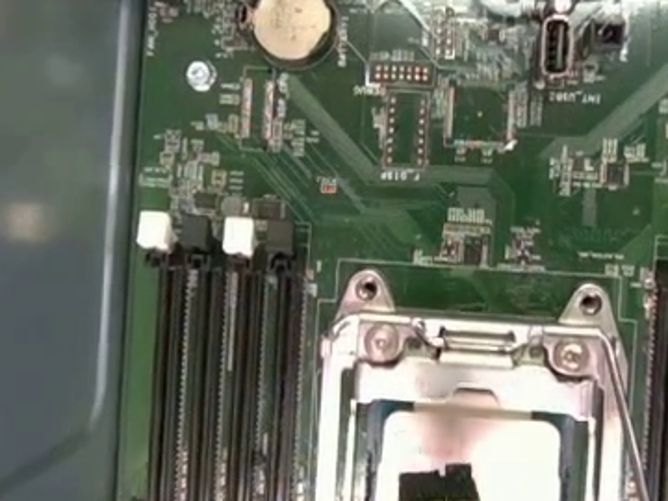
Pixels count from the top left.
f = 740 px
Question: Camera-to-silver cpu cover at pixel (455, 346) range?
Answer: around 17.9 cm

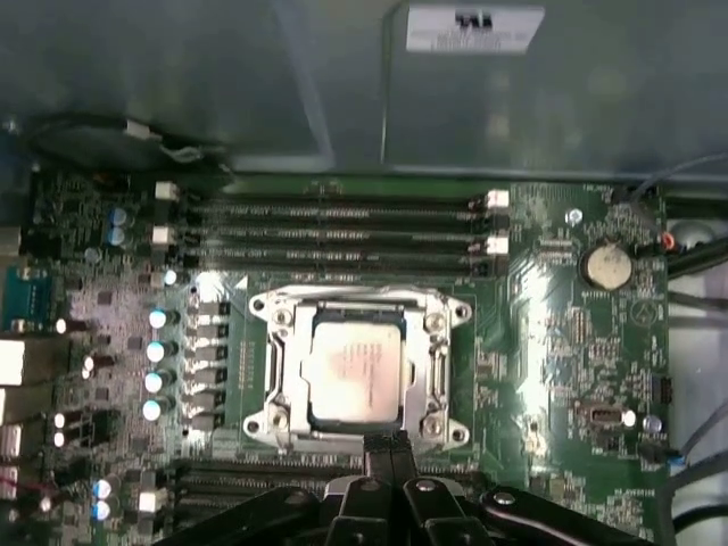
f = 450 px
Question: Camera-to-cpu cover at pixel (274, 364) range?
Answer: around 20.5 cm

